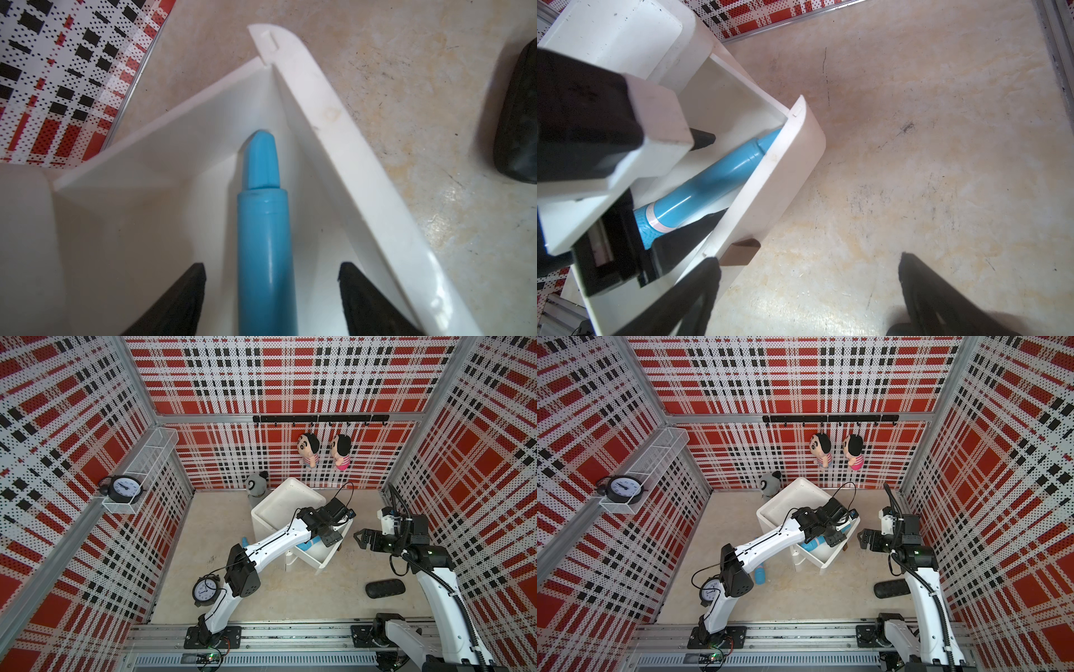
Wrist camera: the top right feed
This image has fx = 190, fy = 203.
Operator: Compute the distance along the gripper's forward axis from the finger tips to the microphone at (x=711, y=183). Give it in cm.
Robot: About 11.3 cm
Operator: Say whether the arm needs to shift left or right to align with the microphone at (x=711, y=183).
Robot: Left
